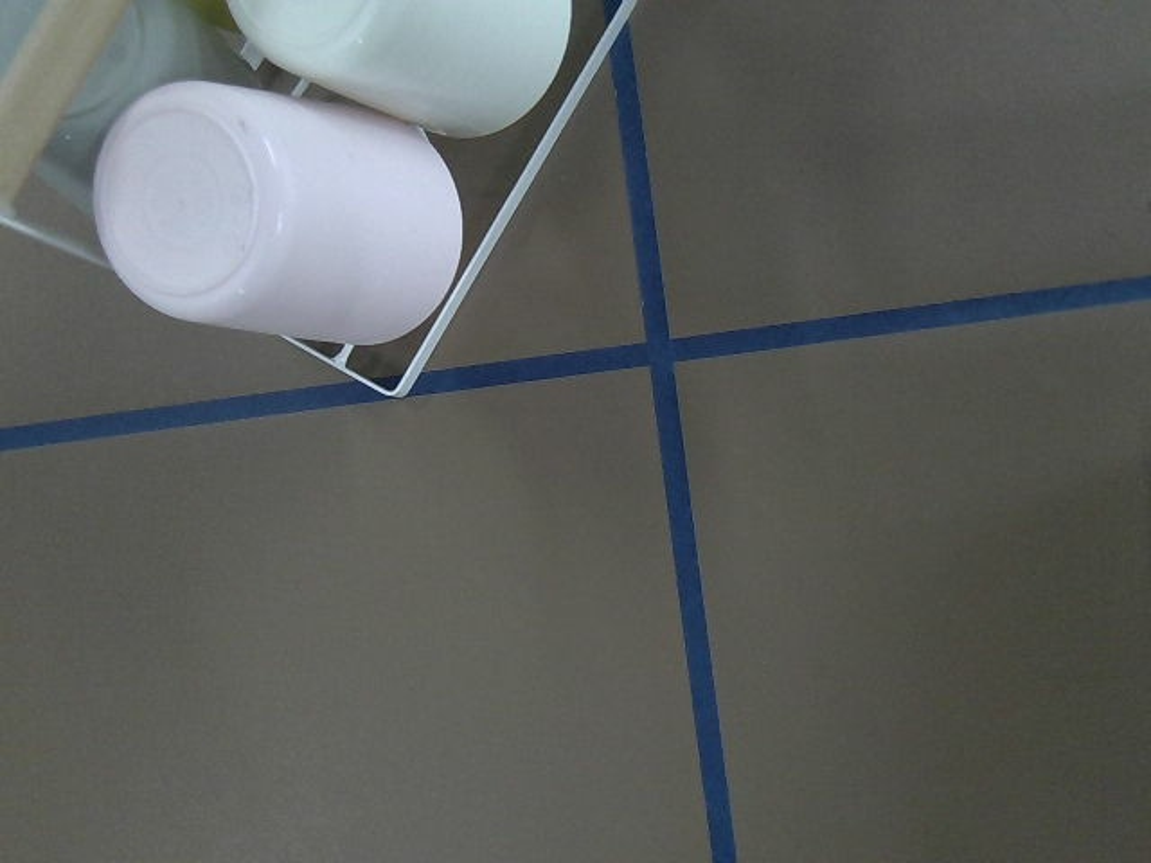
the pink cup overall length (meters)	0.101
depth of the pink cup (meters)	0.197
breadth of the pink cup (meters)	0.059
